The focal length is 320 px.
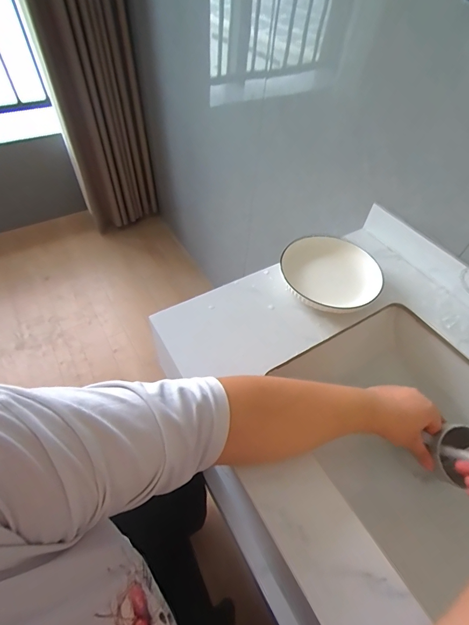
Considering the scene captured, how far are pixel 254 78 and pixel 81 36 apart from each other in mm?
1016

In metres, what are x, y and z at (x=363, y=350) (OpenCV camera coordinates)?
(0.237, 0.071, 0.595)

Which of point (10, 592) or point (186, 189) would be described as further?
point (186, 189)

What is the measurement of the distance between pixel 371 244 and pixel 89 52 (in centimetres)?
140.0

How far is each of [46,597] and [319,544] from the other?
258mm

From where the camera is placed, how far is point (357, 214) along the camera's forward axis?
69.2 cm

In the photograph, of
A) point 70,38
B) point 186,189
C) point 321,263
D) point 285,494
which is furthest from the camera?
point 186,189

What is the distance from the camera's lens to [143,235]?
1840 millimetres

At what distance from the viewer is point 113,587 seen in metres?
0.254

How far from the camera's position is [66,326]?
147.9cm

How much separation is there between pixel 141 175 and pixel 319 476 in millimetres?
1734

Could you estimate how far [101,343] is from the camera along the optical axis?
147.1cm

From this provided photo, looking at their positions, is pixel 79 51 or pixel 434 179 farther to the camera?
pixel 79 51

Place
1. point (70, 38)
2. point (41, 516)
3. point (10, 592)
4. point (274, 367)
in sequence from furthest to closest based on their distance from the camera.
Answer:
1. point (70, 38)
2. point (274, 367)
3. point (41, 516)
4. point (10, 592)

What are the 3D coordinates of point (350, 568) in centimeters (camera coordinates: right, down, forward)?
(11.8, 26.2, 33.1)

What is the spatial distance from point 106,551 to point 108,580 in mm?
23

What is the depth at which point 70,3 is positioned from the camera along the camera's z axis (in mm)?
1214

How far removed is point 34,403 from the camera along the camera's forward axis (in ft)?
0.774

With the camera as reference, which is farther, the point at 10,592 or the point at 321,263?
the point at 321,263

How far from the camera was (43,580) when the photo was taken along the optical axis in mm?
209

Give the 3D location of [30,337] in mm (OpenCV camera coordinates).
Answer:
(-884, 109, 1408)

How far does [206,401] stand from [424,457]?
32.6 centimetres

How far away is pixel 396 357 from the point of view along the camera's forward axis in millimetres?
587
